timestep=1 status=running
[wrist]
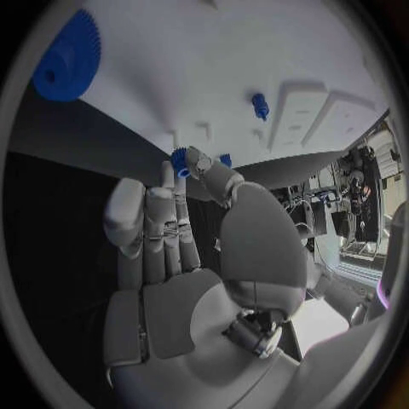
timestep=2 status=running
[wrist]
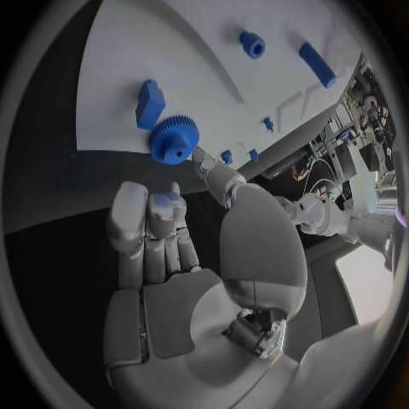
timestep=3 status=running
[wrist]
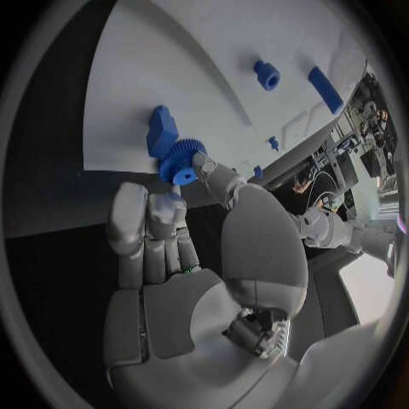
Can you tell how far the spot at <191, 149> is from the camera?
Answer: about 110 mm
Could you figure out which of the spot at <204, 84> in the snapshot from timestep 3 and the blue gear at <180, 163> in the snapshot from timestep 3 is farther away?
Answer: the blue gear at <180, 163> in the snapshot from timestep 3
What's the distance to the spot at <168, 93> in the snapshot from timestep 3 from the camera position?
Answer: about 64 mm
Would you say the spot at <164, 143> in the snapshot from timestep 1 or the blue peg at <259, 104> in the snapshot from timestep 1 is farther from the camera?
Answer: the spot at <164, 143> in the snapshot from timestep 1
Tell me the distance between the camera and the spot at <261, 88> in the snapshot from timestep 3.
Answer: about 77 mm
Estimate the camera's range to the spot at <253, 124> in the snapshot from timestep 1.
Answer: about 123 mm
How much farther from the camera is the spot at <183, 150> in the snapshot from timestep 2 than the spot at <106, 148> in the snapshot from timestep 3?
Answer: 49 mm
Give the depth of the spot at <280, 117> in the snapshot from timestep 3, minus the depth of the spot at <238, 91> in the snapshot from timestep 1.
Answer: 42 mm
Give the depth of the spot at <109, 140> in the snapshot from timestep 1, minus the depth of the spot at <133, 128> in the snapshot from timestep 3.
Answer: 44 mm
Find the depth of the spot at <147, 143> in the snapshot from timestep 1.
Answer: about 149 mm
